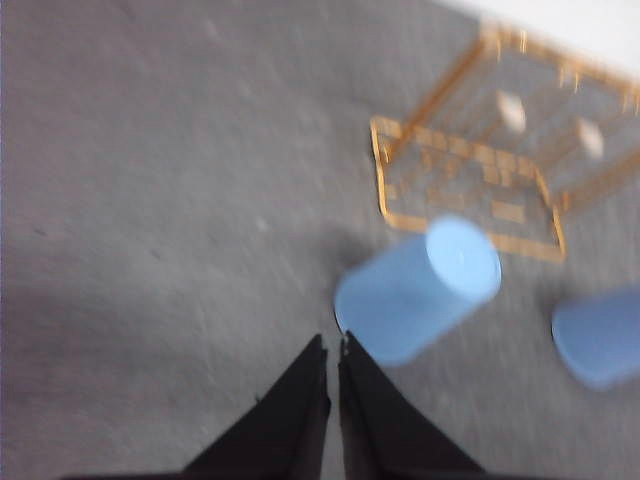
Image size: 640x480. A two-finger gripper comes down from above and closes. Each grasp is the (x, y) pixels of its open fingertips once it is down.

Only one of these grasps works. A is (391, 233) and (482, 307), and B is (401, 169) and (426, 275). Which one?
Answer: A

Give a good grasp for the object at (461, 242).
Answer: [[386, 239], [478, 316]]

